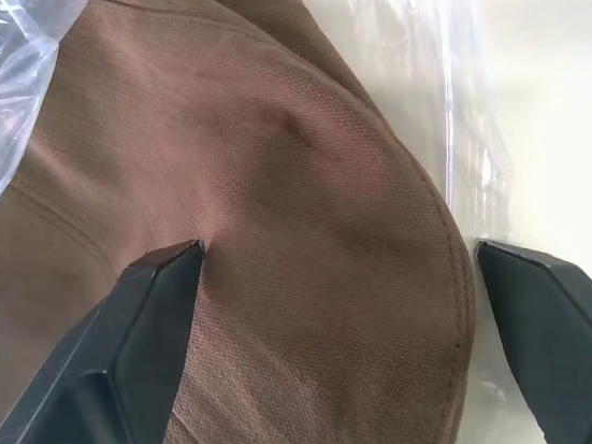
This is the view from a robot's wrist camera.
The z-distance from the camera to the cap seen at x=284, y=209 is 0.099 metres.
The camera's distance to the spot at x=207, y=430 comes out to 0.097 metres.
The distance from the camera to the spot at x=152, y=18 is 0.105 metres.
